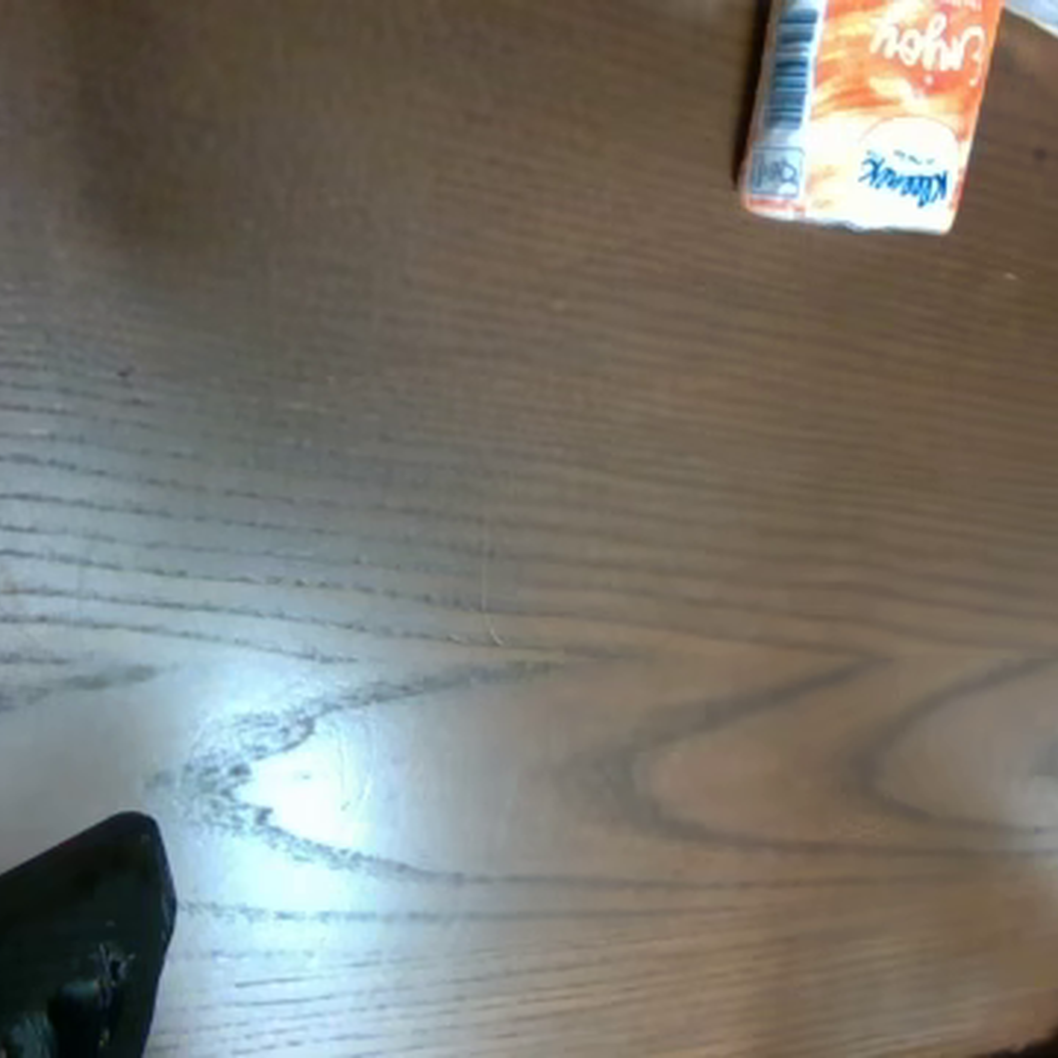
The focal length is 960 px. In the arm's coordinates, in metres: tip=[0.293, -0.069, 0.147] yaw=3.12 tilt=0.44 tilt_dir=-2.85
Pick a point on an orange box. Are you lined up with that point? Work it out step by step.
Orange box: at (877, 63)
Going straight down, the gripper lands at: (346, 473)
Error right in the picture ≈ 0.122 m
Error up in the picture ≈ 0.096 m
Picture right, in the arm's axes = (cos(yaw), sin(yaw)) = (cos(3.12), sin(3.12)) = (-1.000, 0.022)
Picture up, in the arm's axes = (-sin(yaw), cos(yaw)) = (-0.022, -1.000)
Move = error right × picture right + error up × picture up = 0.122 × (-1.000, 0.022) + 0.096 × (-0.022, -1.000) = (-0.124, -0.093) m
Goal = tip + move = (0.293, -0.069) + (-0.124, -0.093) = (0.169, -0.162) m
Length of the move = √((-0.124)² + (-0.093)²) = 0.155 m
Lined up (within 0.02 m)? 0.155 ≥ 0.02, so no
